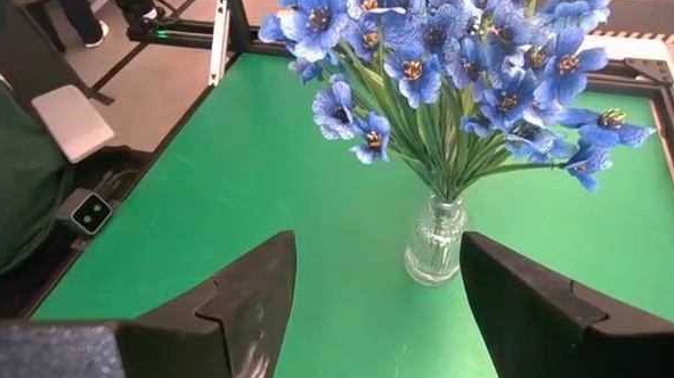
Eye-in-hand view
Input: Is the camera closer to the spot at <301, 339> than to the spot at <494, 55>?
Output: nope
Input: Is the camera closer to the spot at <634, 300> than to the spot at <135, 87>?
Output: yep
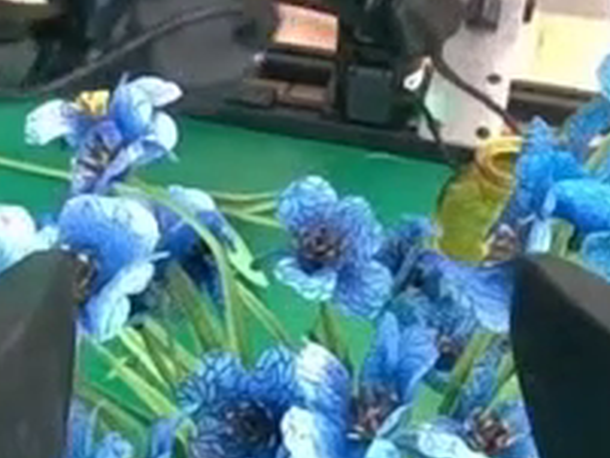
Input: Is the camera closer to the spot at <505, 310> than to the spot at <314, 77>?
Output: yep
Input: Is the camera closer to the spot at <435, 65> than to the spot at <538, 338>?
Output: nope
